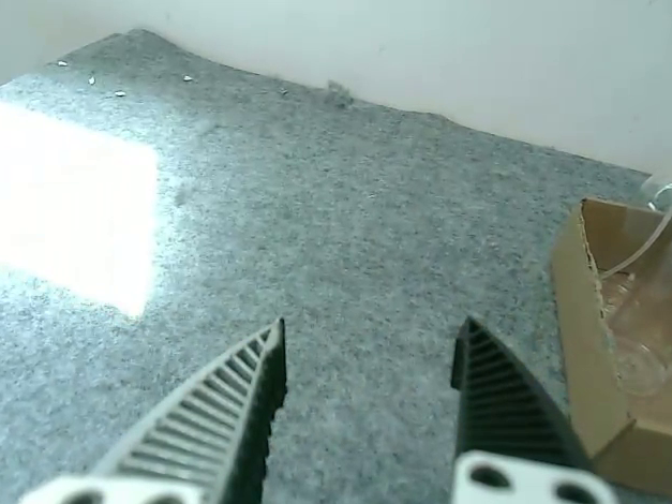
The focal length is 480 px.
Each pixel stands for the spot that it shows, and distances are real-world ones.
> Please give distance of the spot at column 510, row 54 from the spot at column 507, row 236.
I'd say 0.148 meters.
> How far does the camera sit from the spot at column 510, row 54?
Estimated at 0.360 meters.
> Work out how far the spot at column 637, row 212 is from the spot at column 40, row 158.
Around 0.377 meters, point to point.
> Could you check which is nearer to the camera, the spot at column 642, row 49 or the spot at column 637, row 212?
The spot at column 637, row 212 sits closer.
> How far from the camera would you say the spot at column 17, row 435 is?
Depth: 0.207 meters.
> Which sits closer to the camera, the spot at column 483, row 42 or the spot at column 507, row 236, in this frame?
The spot at column 507, row 236, I think.
